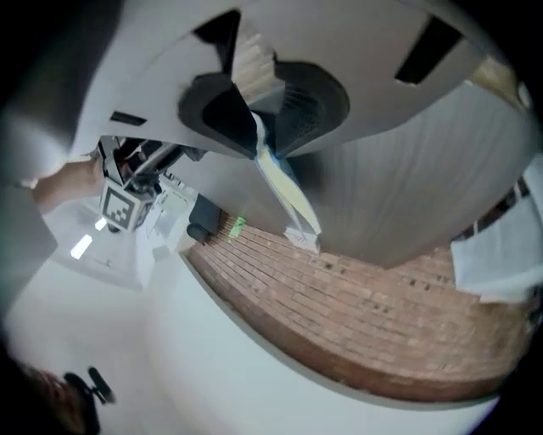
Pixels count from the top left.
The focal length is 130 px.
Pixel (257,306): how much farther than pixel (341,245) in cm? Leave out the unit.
25.4
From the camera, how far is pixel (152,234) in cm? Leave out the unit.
191.4
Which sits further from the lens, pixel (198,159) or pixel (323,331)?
pixel (323,331)
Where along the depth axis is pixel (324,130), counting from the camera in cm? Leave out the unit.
6.3
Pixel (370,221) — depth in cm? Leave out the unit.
27.3
